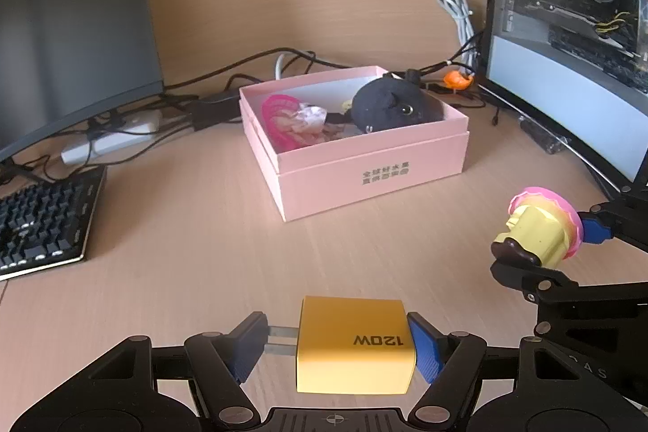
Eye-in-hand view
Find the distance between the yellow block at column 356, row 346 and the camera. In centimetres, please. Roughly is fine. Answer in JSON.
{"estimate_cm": 12}
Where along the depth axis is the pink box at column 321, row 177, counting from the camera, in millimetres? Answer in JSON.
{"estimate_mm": 278}
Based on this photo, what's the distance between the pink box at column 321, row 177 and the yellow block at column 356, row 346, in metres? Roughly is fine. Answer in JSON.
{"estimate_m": 0.18}
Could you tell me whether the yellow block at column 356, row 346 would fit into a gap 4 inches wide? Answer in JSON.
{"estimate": true}
